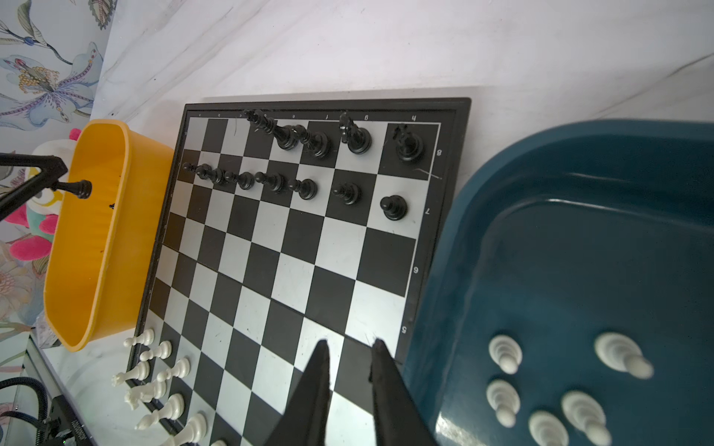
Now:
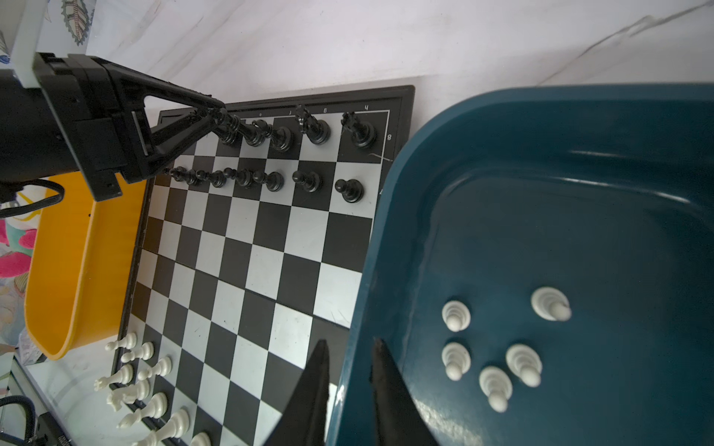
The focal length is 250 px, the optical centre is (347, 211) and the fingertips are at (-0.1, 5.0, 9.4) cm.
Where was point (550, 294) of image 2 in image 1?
[621, 342]
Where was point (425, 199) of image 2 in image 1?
[478, 223]
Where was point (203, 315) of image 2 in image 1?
[225, 320]
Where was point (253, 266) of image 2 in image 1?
[280, 276]
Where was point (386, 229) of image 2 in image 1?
[449, 263]
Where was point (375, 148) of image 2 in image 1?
[422, 163]
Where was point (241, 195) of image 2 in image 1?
[270, 200]
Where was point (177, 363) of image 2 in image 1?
[195, 366]
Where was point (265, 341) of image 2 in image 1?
[291, 356]
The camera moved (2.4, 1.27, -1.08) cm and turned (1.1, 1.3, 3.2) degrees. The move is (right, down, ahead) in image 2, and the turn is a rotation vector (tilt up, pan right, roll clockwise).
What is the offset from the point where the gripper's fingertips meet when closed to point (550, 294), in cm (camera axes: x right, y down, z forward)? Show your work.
Same point in image 1: (621, 342)
Lens distortion: small
With the camera's turn undone = (621, 342) rotated by (-1.1, -1.3, -3.2) degrees = (618, 330)
Parallax in x = 618 − 550 = 68 px
Pixels from centre = 618 − 347 = 271 px
Depth = (focal length × move right − pixels from centre × move ahead) ÷ parallax = (250 × 2.4 − 271 × (-1.08)) ÷ 68 = (600 − (-292.68)) ÷ 68 = 892.68 ÷ 68 = 13.1 cm
Right of the camera ≈ 10.7 cm
Down from the camera ≈ 4.1 cm
From the fingertips = (right, down, depth) − fingertips = (10.7, 4.1, 13.1) − (-0.1, 5.0, 9.4) = (10.8, -0.9, 3.7) cm
Between the fingers? no
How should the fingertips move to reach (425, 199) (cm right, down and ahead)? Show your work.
Same point in image 1: (478, 223)
Lens distortion: small
With the camera's turn undone = (478, 223) rotated by (-1.1, -1.3, -3.2) degrees = (472, 221)
Parallax in x = 472 − 425 = 47 px
Pixels from centre = 472 − 347 = 125 px
Depth = (focal length × move right − pixels from centre × move ahead) ÷ parallax = (250 × 2.4 − 125 × (-1.08)) ÷ 47 = (600 − (-135)) ÷ 47 = 735 ÷ 47 = 15.6 cm
Right of the camera = (x − centre x) × depth ÷ focal length = (425 − 347) × 15.6 ÷ 250 = 4.9 cm
Down from the camera = (y − centre y) × depth ÷ focal length = (199 − 211) × 15.6 ÷ 250 = -0.7 cm
From the fingertips = (right, down, depth) − fingertips = (4.9, -0.7, 15.6) − (-0.1, 5.0, 9.4) = (5.0, -5.7, 6.2) cm
Between the fingers? no
